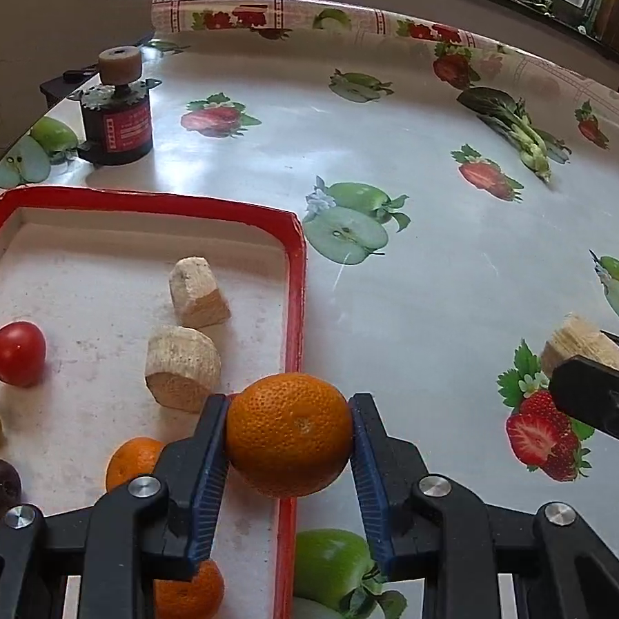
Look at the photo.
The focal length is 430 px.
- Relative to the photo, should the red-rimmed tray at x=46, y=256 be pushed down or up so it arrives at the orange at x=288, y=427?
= down
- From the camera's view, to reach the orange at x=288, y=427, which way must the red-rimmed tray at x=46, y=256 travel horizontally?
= right
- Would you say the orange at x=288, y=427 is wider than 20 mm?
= yes
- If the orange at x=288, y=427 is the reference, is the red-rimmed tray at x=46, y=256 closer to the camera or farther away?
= farther
